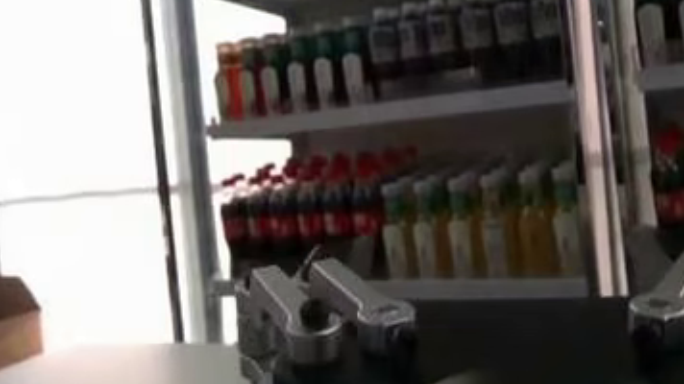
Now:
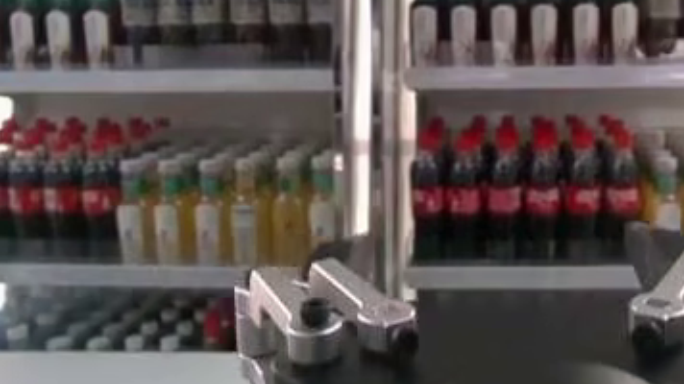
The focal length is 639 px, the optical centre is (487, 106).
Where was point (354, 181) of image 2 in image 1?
[592, 190]
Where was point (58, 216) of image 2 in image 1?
[336, 237]
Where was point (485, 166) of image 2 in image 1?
out of view
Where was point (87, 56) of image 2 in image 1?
[347, 95]
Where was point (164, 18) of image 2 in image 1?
[405, 52]
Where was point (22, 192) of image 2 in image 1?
[308, 218]
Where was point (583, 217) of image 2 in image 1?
out of view
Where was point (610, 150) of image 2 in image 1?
out of view
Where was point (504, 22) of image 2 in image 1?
out of view
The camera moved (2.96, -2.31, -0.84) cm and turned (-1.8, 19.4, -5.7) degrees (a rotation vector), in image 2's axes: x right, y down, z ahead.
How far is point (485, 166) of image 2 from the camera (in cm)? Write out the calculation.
Same point in image 1: out of view, so can't triangulate
Depth ≈ 118.1 cm
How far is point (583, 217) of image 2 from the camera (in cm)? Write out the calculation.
Same point in image 1: out of view, so can't triangulate
Depth ≈ 113.7 cm
